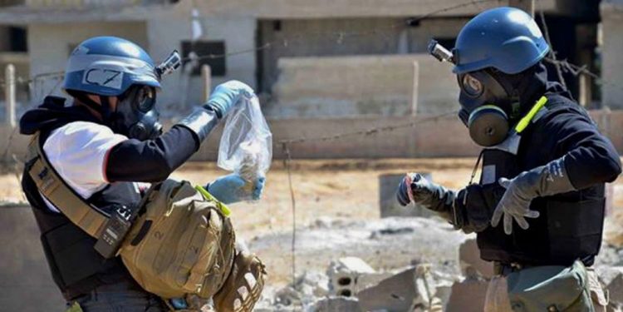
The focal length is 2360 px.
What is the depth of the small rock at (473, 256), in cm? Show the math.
Edges: (462, 242), (487, 279)
Real size ~ 28.0 cm
Apparent size = sqrt((487 - 462)**2 + (279 - 242)**2) = 45 px
Depth = focal length * real size / apparent size = 2360 * 28.0 / 45 = 1468.4 cm
